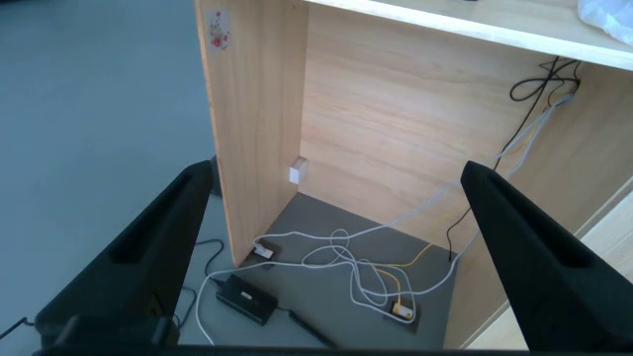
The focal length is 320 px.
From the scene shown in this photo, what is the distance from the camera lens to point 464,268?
118.3 cm

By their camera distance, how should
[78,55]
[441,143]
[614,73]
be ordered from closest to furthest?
1. [614,73]
2. [441,143]
3. [78,55]

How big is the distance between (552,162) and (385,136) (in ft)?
1.692

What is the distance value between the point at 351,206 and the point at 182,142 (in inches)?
37.43

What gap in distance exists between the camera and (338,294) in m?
1.209

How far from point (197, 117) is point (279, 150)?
0.895m

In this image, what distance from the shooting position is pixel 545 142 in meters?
0.871

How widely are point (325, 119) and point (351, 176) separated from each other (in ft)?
0.886

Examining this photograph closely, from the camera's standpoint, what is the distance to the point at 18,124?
1.778m

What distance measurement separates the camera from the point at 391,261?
131.0 centimetres

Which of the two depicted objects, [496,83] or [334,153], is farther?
[334,153]

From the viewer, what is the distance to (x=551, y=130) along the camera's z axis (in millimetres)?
864

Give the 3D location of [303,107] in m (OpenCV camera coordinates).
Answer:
(-0.056, -0.275, 1.234)

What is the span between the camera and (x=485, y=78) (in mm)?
932

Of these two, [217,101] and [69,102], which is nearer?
[217,101]

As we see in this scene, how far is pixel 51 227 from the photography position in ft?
4.367

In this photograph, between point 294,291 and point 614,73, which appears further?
point 294,291

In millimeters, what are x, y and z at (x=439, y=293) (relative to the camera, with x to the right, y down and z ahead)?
(454, 422, 1223)

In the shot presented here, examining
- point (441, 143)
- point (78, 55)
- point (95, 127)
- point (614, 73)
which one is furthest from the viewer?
point (78, 55)

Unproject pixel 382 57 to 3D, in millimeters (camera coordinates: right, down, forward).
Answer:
(197, -376, 1007)

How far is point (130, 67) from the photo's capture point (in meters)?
2.167

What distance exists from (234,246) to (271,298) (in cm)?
22.1

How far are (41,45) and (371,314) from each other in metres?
2.847
